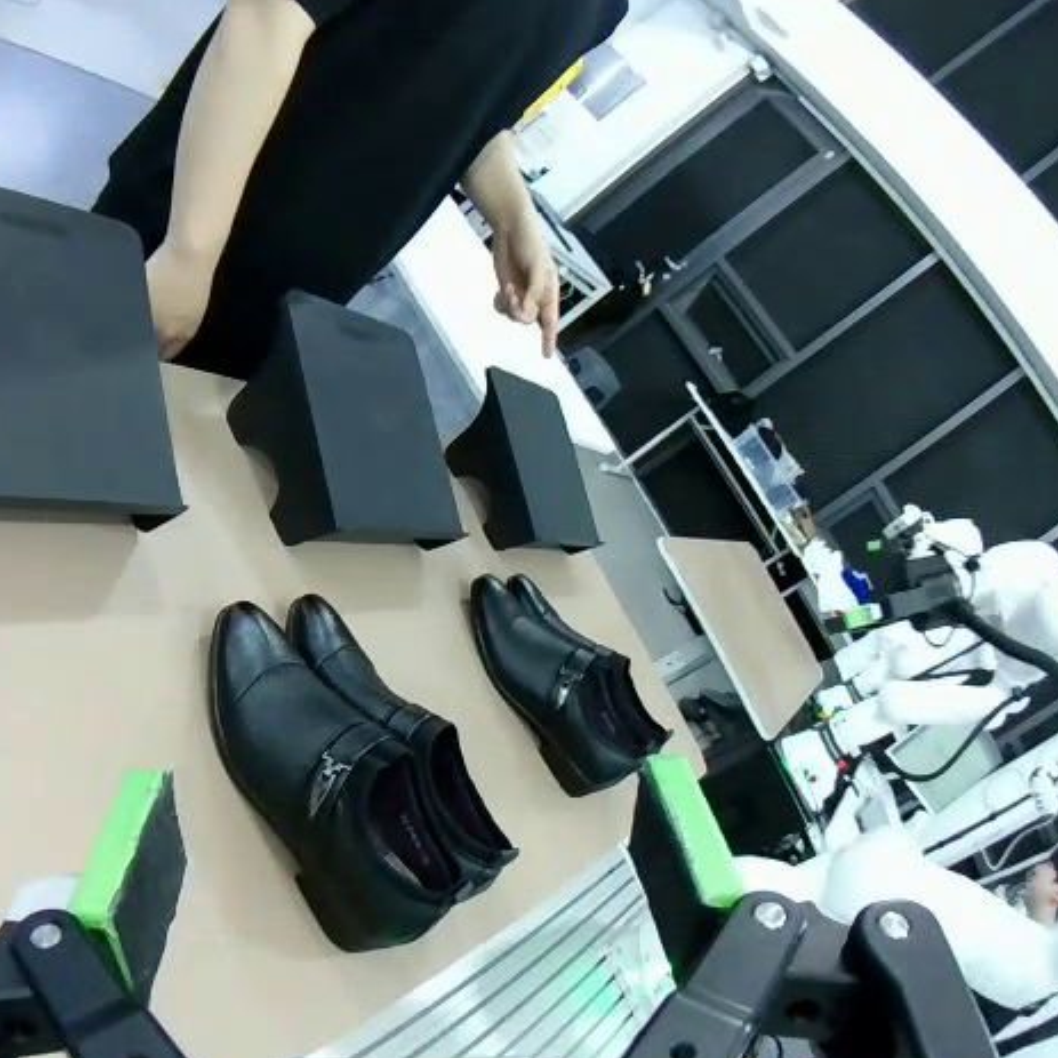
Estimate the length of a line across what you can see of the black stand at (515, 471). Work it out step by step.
Actual span ~ 22.5 cm
Endpoints: (487, 385), (541, 547)
Apparent span = sqrt((541 - 487)**2 + (547 - 385)**2) = 171 px
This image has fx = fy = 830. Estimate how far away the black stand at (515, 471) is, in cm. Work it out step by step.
Distance from the camera = focal length * actual span / apparent span = 830 * 22.5 / 171 = 109.2 cm
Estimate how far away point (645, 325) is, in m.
4.94
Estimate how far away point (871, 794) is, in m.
2.37
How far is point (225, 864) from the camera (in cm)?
50.7
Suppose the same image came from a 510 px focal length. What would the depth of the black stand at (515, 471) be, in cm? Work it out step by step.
Distance from the camera = focal length * actual span / apparent span = 510 * 22.5 / 171 = 67.1 cm
